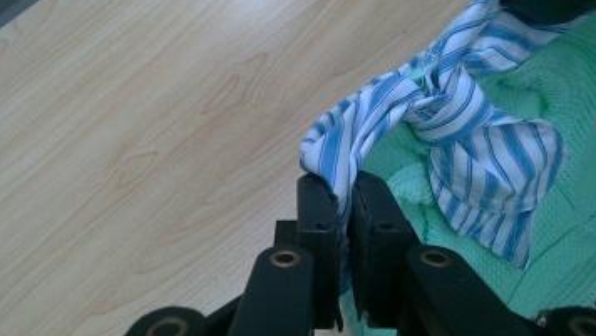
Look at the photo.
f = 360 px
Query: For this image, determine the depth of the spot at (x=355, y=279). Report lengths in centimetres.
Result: 8.4 centimetres
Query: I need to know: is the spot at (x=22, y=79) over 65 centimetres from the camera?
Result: no
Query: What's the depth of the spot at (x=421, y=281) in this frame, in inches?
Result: 2.5 inches
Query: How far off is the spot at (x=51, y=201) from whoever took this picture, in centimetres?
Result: 22.5 centimetres
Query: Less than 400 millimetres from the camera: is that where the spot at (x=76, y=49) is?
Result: yes
